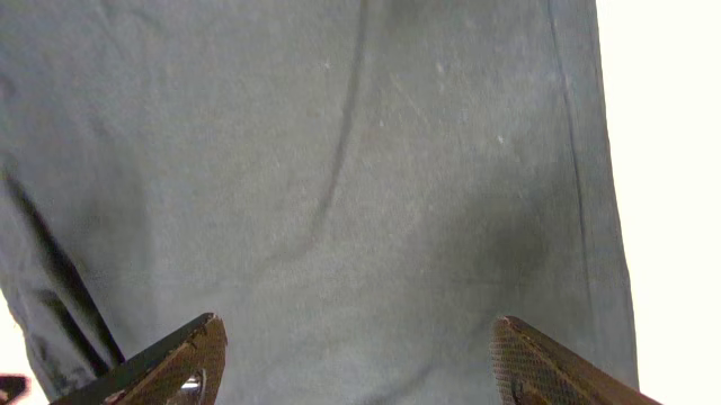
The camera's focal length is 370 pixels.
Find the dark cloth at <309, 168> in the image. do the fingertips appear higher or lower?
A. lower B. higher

A.

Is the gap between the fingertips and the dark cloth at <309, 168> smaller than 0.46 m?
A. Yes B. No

A.

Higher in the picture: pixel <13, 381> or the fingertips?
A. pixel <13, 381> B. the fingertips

B.

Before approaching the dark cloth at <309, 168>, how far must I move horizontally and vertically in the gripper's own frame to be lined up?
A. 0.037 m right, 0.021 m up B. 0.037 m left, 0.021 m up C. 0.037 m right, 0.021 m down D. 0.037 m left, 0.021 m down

D.

